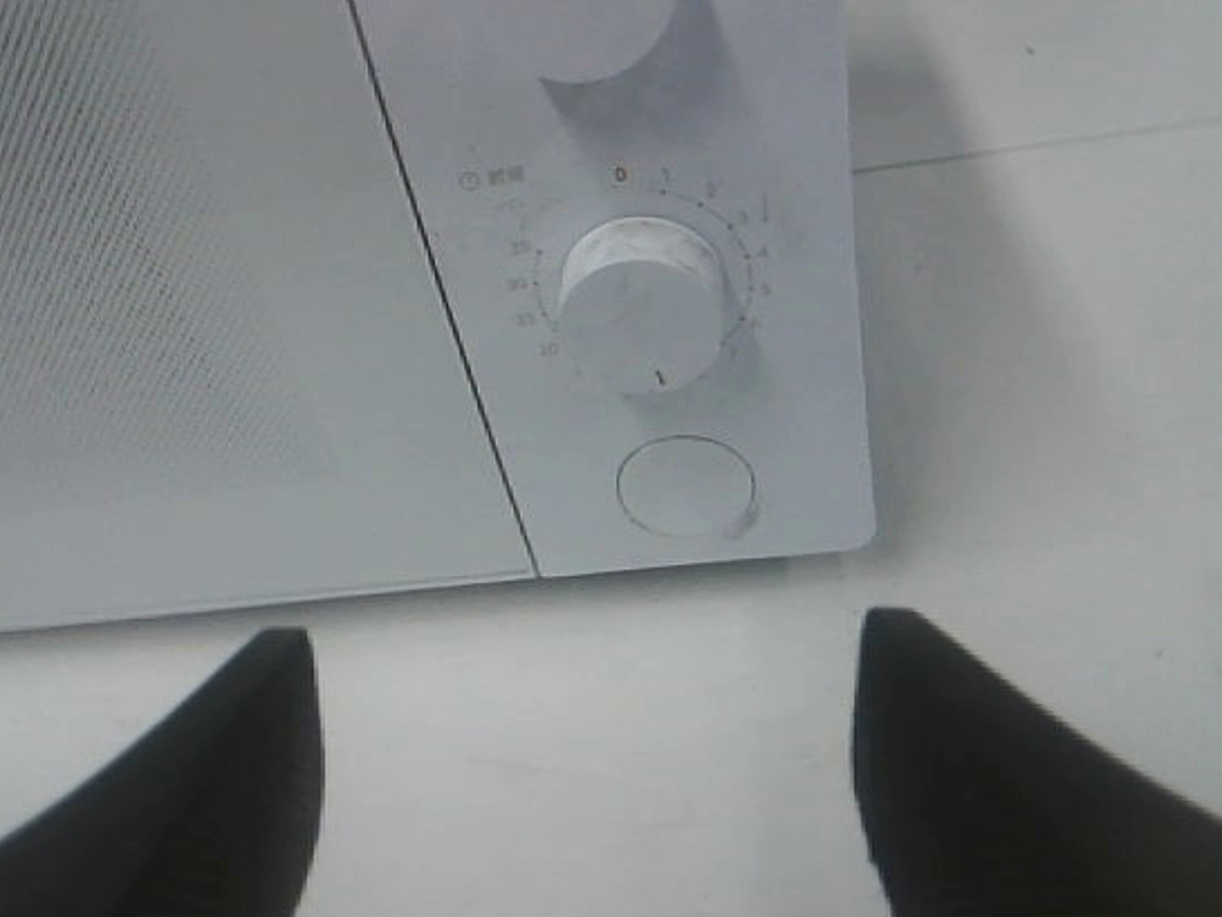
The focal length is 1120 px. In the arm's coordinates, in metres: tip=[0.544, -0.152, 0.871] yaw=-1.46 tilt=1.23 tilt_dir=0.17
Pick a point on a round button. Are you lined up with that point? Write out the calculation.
Round button: pixel (689, 483)
Going straight down, the gripper lands: below the image
Offset right in the image: about 0.020 m
Offset up in the image: about 0.133 m
Image right, in the arm's axes = (cos(yaw), sin(yaw)) = (cos(-1.46), sin(-1.46)) = (0.111, -0.994)
Image up, in the arm's axes = (-sin(yaw), cos(yaw)) = (0.994, 0.111)
Move = offset right * image right + offset up * image up = 0.020 * (0.111, -0.994) + 0.133 * (0.994, 0.111) = (0.134, -0.005) m
Goal = tip + move = (0.544, -0.152) + (0.134, -0.005) = (0.678, -0.157) m
Length of the move = sqrt(0.134^2 + (-0.005)^2) = 0.134 m
Lined up (within 0.02 m)? 0.134 >= 0.02, so no
